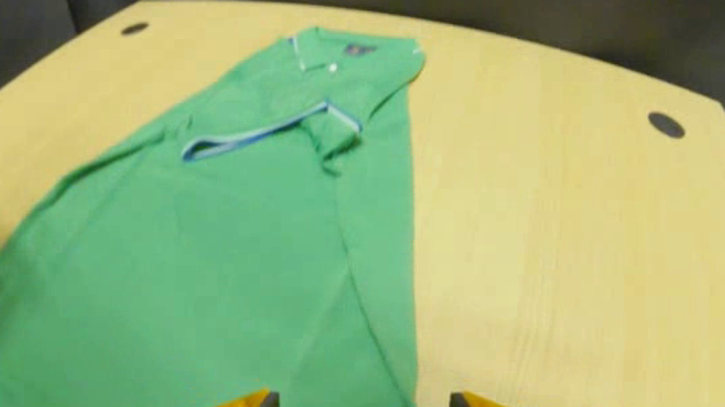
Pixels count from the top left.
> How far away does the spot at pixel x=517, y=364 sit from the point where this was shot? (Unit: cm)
23.6 centimeters
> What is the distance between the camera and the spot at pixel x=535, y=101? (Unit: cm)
44.2 centimeters
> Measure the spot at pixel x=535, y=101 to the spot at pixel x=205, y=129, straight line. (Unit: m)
0.351 meters
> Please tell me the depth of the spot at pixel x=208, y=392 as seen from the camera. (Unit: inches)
8.8 inches
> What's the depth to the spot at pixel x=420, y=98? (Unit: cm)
44.0 centimeters
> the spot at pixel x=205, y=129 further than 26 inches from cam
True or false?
false
